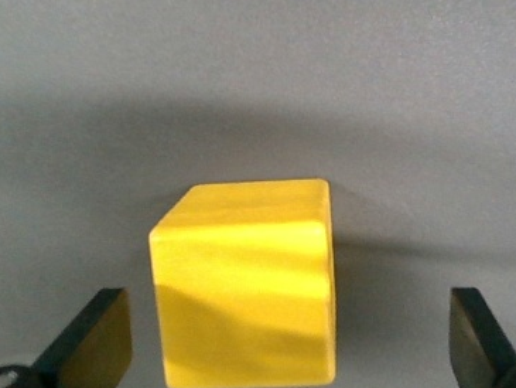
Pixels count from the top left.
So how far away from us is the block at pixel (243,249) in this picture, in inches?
5.8 inches
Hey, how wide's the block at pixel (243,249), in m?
0.049 metres
